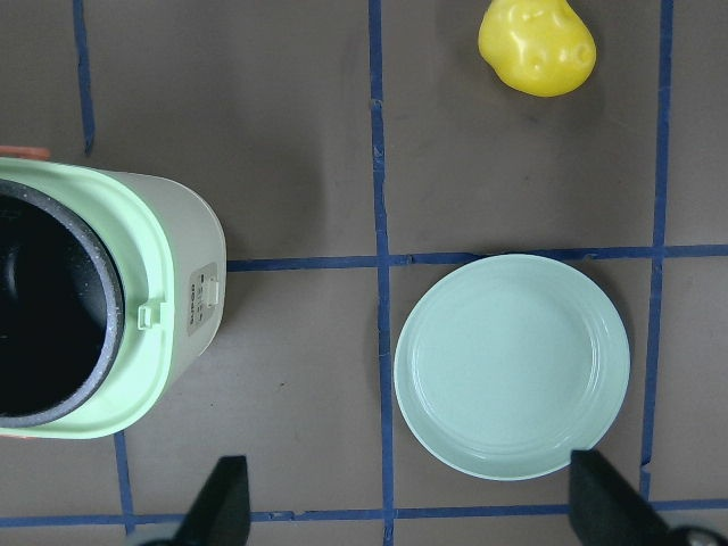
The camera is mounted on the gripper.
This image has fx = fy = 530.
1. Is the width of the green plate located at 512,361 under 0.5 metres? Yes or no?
Yes
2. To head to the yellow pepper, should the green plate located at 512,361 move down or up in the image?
Up
